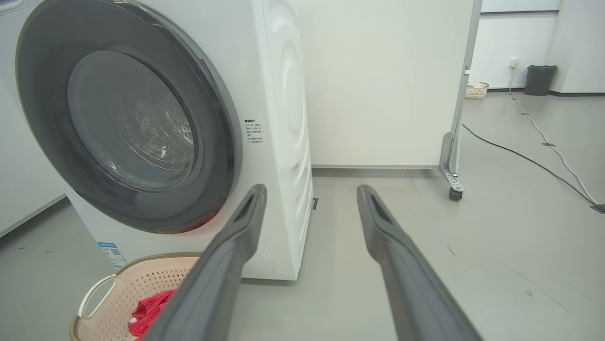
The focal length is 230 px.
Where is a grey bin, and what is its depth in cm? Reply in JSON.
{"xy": [540, 74], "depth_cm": 202.3}
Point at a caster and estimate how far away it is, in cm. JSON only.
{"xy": [454, 194], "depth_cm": 84.7}
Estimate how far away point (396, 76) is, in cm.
85.6
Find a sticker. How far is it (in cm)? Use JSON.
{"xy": [253, 126], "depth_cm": 40.7}
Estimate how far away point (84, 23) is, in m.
0.323
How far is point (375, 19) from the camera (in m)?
0.792
